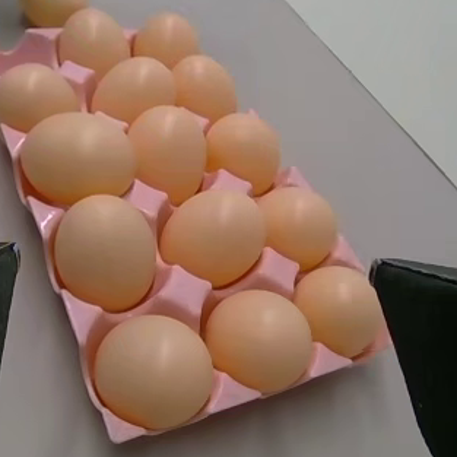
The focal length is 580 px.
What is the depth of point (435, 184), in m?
0.370
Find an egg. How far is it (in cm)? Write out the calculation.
Location: (154, 373)
Endpoints: (94, 372), (212, 372)
Size in the image = 212 − 94 = 118 px
True size ≈ 4.1 cm
Depth = focal length × true size / size in the image = 580 × 4.1 / 118 = 20.2 cm
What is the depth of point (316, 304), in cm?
23.2
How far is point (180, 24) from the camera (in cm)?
34.3
